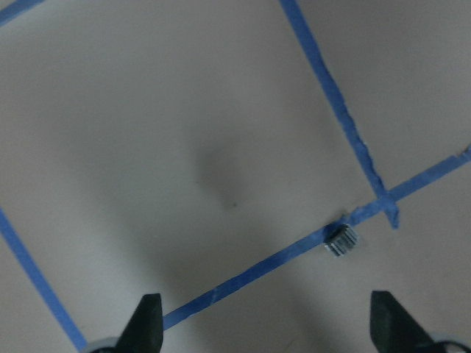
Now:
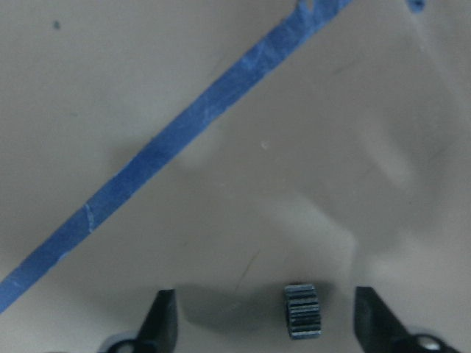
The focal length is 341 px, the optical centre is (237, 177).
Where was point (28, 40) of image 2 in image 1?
[184, 219]
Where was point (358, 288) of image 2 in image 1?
on the gripper
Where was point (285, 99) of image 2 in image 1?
[303, 265]
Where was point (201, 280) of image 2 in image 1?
out of view
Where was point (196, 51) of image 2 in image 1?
[262, 236]
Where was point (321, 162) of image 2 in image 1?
[319, 301]
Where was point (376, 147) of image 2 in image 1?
[349, 298]
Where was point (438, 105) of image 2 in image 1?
[384, 280]
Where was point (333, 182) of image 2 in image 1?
[324, 313]
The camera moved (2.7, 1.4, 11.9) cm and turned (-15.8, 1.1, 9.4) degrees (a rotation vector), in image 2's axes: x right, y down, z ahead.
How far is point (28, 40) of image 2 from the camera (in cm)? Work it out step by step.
In image 1: (184, 219)
Lens distortion: small
Corrected for the turn = (184, 219) rotated by (15.8, -1.1, -9.4) degrees = (177, 133)
Parallax in x = 177 - 28 = 149 px
Pixels from centre = 177 - 237 = -60 px
Depth = (focal length * move right - pixels from centre * move ahead) / parallax = (341 * 2.7 - (-60) * 11.9) / 149 = (920.7 - (-714)) / 149 = 1634.7 / 149 = 11.0 cm
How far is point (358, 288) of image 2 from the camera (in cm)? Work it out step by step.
In image 1: it moves with the camera, so can't triangulate
Estimated depth ~ 14.6 cm
